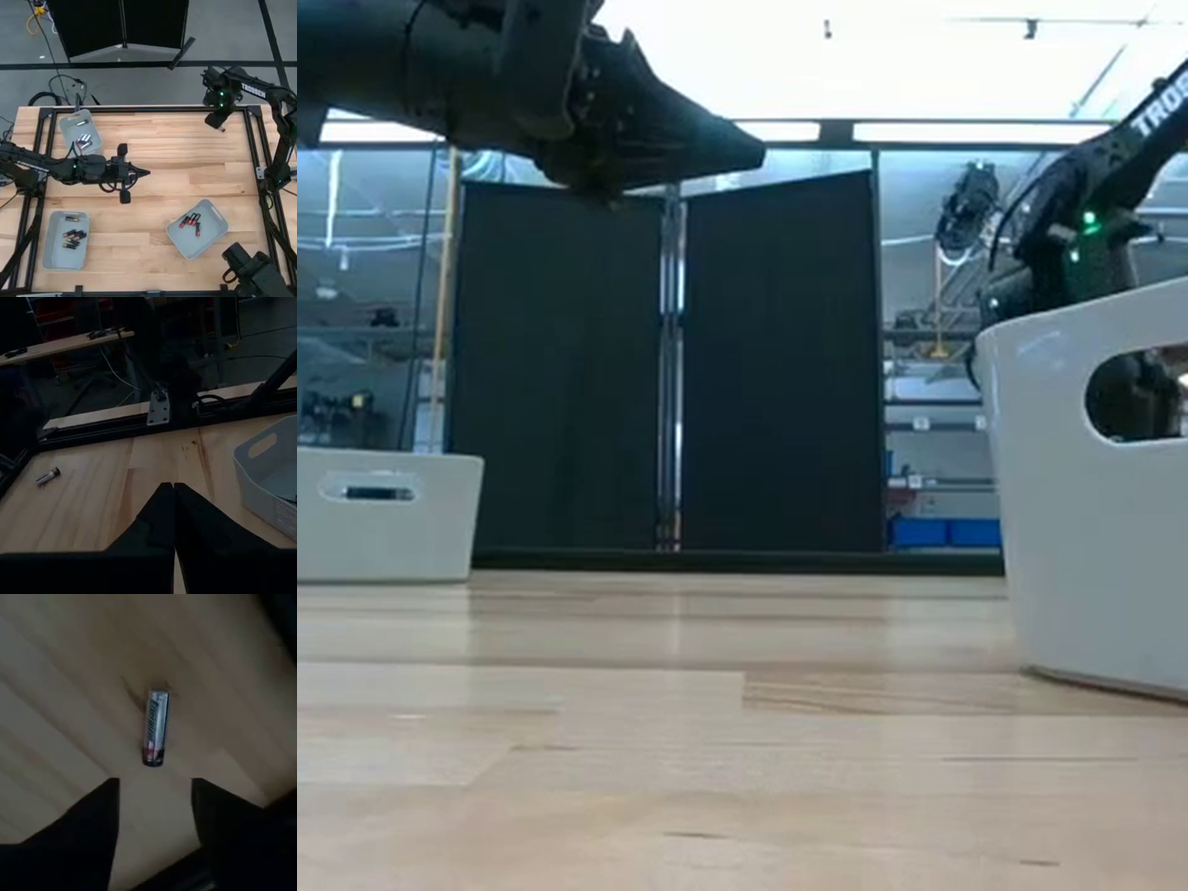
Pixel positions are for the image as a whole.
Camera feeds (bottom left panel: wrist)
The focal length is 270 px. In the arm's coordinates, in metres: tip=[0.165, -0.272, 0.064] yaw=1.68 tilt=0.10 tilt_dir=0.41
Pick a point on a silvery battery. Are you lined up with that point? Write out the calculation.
Silvery battery: at (156, 727)
Where the gripper would land: (143, 725)
Error right in the image: about 0.008 m
Error up in the image: about 0.000 m
Image right, in the arm's axes = (cos(yaw), sin(yaw)) = (cos(1.68), sin(1.68)) = (-0.109, 0.994)
Image up, in the arm's axes = (-sin(yaw), cos(yaw)) = (-0.994, -0.109)
Move = error right * image right + error up * image up = 0.008 * (-0.109, 0.994) + 0.000 * (-0.994, -0.109) = (-0.001, 0.008) m
Goal = tip + move = (0.165, -0.272) + (-0.001, 0.008) = (0.164, -0.264) m
Length of the move = sqrt((-0.001)^2 + 0.008^2) = 0.008 m
Lined up (within 0.02 m)? 0.008 < 0.02, so yes
